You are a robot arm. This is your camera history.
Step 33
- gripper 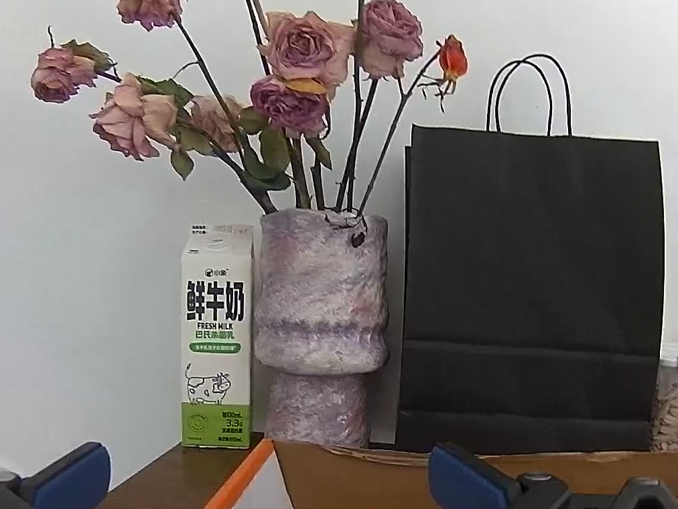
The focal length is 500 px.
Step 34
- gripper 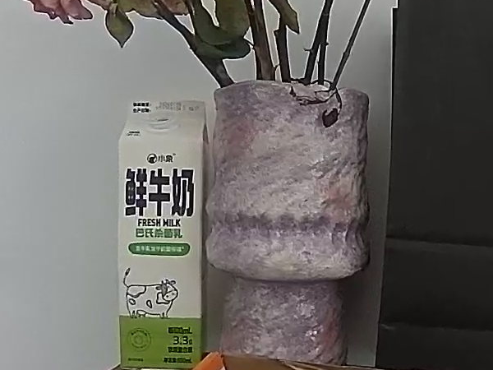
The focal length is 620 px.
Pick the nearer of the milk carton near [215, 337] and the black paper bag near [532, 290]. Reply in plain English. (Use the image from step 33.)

Measured from the camera, the closer of the milk carton near [215, 337] and the black paper bag near [532, 290] is the black paper bag.

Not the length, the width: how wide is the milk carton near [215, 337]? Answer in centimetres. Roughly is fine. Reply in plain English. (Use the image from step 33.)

The span of the milk carton near [215, 337] from edge to edge is 7 cm.

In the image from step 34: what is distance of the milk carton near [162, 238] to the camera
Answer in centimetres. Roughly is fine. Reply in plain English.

Along the camera's viewing axis, the milk carton near [162, 238] is 50 cm out.

